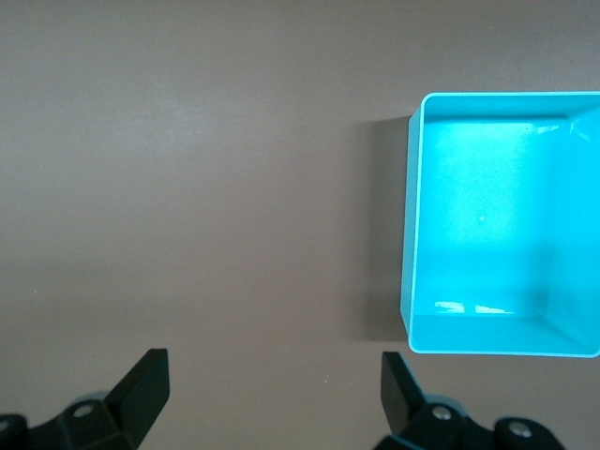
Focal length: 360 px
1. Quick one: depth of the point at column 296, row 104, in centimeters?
Roughly 51.7 centimeters
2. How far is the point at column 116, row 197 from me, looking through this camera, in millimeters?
Roughly 552 millimeters
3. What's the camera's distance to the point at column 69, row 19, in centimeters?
Roughly 51.4 centimeters
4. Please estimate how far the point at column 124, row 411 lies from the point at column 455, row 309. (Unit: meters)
Roughly 0.531 meters
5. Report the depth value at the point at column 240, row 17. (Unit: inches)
Roughly 19.8 inches
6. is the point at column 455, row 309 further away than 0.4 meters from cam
Yes
